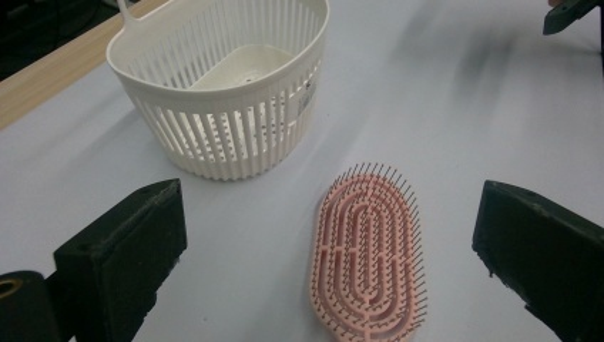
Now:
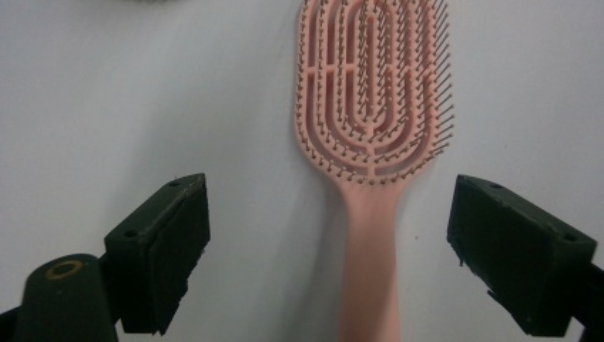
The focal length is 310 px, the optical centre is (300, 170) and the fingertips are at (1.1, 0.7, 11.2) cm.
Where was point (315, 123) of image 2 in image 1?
[325, 289]
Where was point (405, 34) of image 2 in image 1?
[392, 233]
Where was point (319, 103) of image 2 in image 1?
[330, 274]
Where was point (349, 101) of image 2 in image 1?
[352, 276]
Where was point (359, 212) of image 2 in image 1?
out of view
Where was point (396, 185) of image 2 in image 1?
out of view
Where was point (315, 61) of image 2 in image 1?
[328, 242]
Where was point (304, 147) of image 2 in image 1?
[315, 307]
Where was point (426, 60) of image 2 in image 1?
[407, 253]
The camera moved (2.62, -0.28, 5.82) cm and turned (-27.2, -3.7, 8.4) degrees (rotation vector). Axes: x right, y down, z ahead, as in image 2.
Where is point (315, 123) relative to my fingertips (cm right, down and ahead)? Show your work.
Same point in image 1: (325, 289)
Lens distortion: small
Corrected for the turn = (325, 289) rotated by (27.2, 3.7, -8.4) degrees = (349, 131)
Disparity in x = 349 − 315 = 34 px
Pixels from centre = 349 − 300 = 49 px
Depth = (focal length × move right − pixels from centre × move ahead) ÷ disparity = (310 × 2.62 − 49 × 5.82) ÷ 34 = (812.2 − 285.18) ÷ 34 = 527.02 ÷ 34 = 15.5 cm
Right of the camera = (x − centre x) × depth ÷ focal length = (315 − 300) × 15.5 ÷ 310 = 0.8 cm
Down from the camera = (y − centre y) × depth ÷ focal length = (123 − 170) × 15.5 ÷ 310 = -2.4 cm
From the fingertips = (right, down, depth) − fingertips = (0.8, -2.4, 15.5) − (1.1, 0.7, 11.2) = (-0.3, -3.1, 4.3) cm
Between the fingers? no
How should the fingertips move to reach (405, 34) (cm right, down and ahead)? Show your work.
Same point in image 1: (392, 233)
Lens distortion: small
Corrected for the turn = (392, 233) rotated by (27.2, 3.7, -8.4) degrees = (415, 66)
Disparity in y = 66 − 34 = 32 px
Pixels from centre = 66 − 170 = -104 px
Depth = (focal length × move down − pixels from centre × move ahead) ÷ disparity = (310 × (-0.28) − (-104) × 5.82) ÷ 32 = (-86.8 − (-605.28)) ÷ 32 = 518.48 ÷ 32 = 16.2 cm
Right of the camera = (x − centre x) × depth ÷ focal length = (405 − 300) × 16.2 ÷ 310 = 5.5 cm
Down from the camera = (y − centre y) × depth ÷ focal length = (34 − 170) × 16.2 ÷ 310 = -7.1 cm
From the fingertips = (right, down, depth) − fingertips = (5.5, -7.1, 16.2) − (1.1, 0.7, 11.2) = (4.4, -7.8, 5.0) cm
Between the fingers? no
